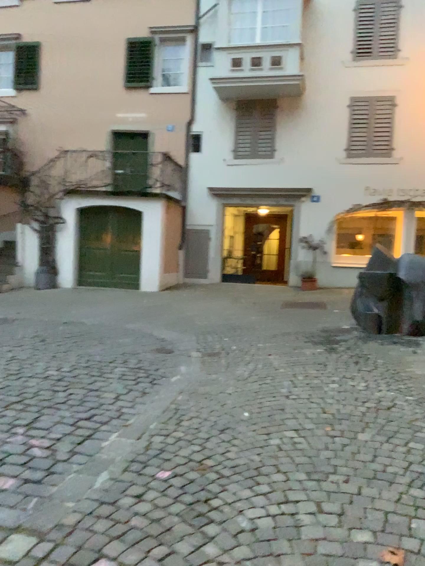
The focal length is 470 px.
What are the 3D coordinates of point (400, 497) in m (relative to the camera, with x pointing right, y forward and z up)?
(0.97, 2.42, -1.13)

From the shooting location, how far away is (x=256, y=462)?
281cm

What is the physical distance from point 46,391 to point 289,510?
8.05 ft

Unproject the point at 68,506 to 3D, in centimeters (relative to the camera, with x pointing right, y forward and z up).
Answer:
(-70, 232, -113)

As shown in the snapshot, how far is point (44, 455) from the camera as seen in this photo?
2.85 meters

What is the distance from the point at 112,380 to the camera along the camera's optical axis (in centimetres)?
440

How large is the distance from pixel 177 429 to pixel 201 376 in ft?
4.43

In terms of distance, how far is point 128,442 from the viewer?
10.1 ft

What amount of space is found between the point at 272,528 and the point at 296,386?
2205mm

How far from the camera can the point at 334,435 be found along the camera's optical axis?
10.5ft

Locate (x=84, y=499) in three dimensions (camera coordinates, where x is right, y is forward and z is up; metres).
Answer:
(-0.64, 2.38, -1.12)

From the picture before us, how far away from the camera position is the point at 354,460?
284 centimetres

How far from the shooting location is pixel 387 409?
3.72 meters

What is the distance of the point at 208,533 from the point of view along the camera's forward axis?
2104mm

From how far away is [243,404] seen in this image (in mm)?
3832
